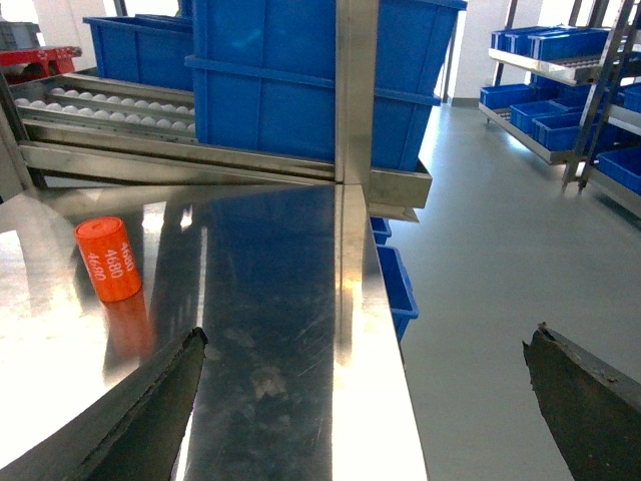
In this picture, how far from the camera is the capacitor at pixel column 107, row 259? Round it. 0.42 meters
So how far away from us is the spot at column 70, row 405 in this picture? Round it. 0.32 meters
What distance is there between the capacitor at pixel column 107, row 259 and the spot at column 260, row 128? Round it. 0.46 meters
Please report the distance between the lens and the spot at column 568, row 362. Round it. 0.08 meters
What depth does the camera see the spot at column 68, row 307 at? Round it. 0.43 meters
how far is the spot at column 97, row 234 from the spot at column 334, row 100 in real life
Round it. 0.50 meters
